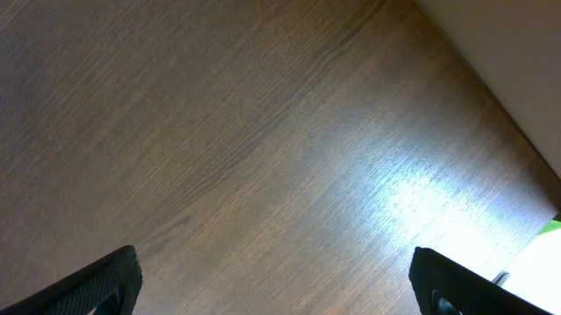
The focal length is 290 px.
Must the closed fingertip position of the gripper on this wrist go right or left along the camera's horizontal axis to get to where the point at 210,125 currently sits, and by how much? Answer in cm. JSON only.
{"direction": "left", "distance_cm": 7.7}

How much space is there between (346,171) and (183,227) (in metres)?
0.209

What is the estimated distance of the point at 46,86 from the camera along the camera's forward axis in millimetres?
302

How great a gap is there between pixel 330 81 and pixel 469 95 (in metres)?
0.187

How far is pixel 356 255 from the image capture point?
37.1cm

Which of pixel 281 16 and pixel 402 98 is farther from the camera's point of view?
pixel 402 98

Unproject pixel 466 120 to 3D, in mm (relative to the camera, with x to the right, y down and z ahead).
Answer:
(246, -47, 367)

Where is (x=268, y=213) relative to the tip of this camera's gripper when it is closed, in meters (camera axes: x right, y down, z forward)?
(-0.011, 0.036, 0.255)

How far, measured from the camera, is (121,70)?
30.9 cm

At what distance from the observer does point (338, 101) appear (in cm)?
34.3

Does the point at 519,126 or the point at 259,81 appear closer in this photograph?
the point at 259,81

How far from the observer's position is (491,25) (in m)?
0.286

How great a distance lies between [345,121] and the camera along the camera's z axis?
0.347 meters

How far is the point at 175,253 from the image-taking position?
34.1cm

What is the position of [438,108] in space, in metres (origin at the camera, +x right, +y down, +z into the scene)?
(0.205, -0.062, 0.360)

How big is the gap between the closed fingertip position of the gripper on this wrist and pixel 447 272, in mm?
50

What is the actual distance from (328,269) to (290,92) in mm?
230

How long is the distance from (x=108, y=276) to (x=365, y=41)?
34.6 cm

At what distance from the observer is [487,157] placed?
0.378m

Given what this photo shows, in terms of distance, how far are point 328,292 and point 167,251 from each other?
211 mm

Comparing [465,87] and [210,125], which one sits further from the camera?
[465,87]

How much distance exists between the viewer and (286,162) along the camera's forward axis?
13.55 inches

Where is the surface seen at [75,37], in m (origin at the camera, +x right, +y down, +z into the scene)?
(-0.215, -0.127, 0.299)

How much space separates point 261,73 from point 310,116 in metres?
0.077

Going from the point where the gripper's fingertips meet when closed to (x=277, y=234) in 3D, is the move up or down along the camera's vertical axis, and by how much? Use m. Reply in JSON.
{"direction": "down", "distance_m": 0.063}
